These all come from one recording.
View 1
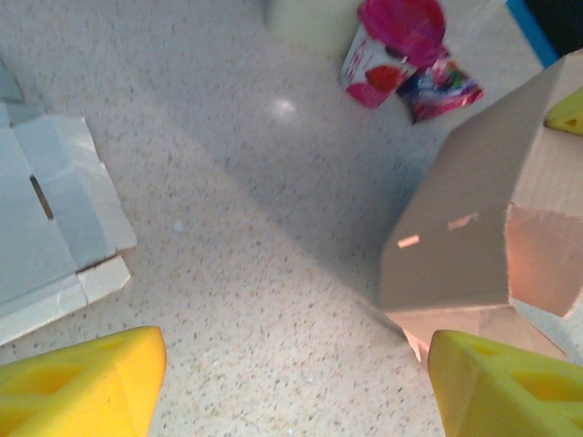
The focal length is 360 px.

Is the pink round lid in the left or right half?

right

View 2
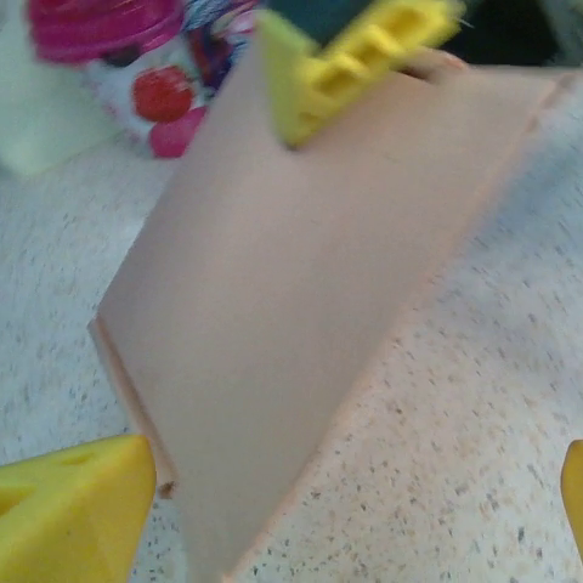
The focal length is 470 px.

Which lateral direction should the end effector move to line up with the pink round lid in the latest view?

left

